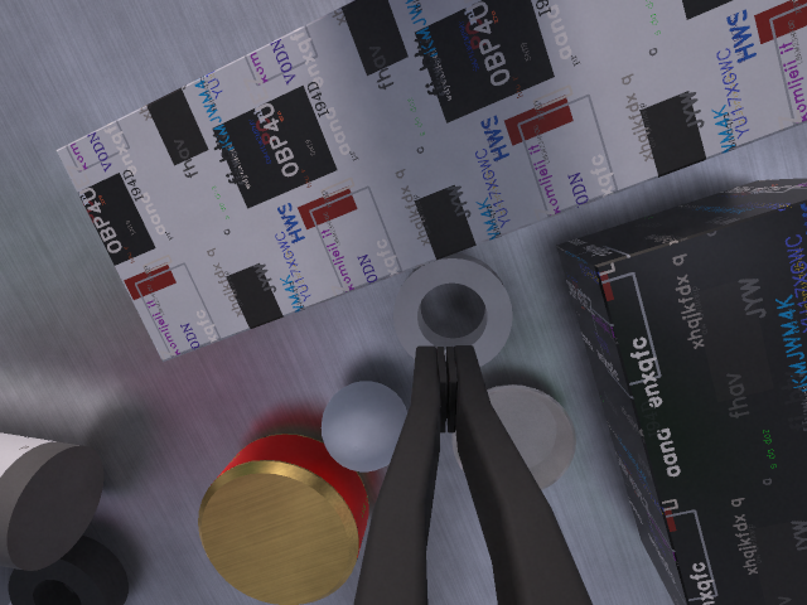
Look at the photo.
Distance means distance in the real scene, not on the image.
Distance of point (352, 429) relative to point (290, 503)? 2.2 in
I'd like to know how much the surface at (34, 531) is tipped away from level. 90°
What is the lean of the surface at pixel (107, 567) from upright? 0°
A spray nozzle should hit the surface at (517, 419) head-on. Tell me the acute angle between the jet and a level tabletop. 90°
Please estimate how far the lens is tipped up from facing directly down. 15°
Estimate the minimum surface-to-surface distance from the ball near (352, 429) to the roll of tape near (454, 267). 0.8 in
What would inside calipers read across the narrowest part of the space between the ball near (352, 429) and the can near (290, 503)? 0.4 in
